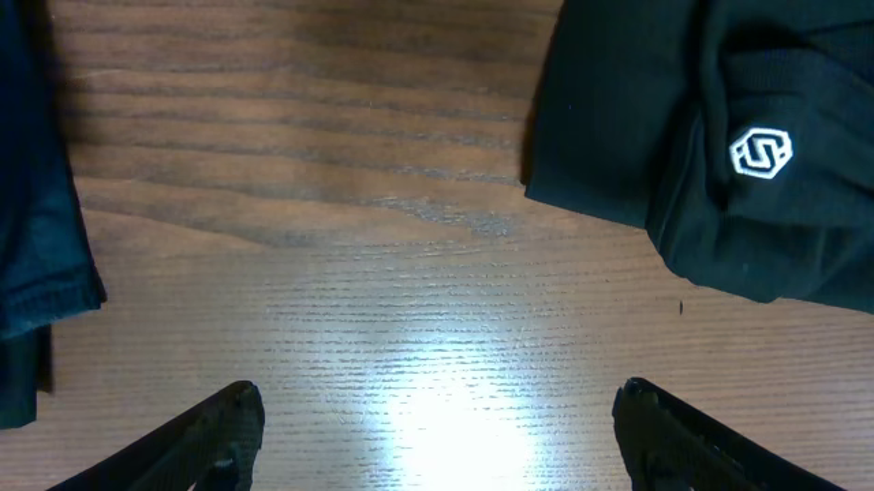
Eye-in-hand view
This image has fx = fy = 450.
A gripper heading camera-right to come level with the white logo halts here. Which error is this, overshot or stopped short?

stopped short

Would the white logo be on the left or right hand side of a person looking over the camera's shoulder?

right

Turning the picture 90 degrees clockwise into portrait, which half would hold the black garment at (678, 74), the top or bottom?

bottom

